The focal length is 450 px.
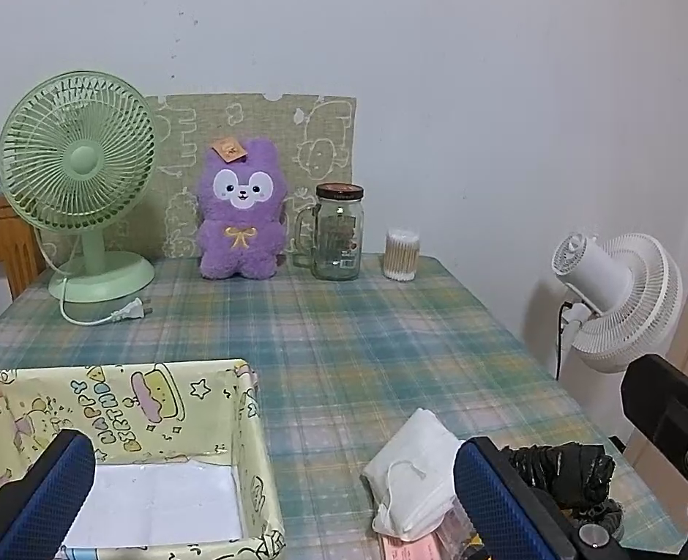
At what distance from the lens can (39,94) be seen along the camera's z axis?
41.1 centimetres

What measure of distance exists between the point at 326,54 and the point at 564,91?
0.49 metres

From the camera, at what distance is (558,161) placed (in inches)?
33.23

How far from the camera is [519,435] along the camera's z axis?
38.9 cm

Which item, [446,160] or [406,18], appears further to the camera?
[446,160]

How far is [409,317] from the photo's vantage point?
23.58 inches

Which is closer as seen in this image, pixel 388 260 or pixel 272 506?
pixel 272 506

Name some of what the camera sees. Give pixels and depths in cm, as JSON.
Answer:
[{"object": "box", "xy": [151, 498], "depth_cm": 27.0}]

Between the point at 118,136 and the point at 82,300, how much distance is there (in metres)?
0.24

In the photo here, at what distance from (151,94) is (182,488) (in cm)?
60.7

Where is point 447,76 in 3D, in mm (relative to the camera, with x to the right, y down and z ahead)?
(195, -360, 735)

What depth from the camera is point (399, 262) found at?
2.344 feet

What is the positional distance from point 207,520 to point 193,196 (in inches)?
22.56

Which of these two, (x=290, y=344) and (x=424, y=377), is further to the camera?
(x=290, y=344)

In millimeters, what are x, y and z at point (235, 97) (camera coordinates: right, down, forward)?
(-167, -298, 675)

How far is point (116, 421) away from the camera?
0.28m

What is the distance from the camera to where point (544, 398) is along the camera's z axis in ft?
1.46

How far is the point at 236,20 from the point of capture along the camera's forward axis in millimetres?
627
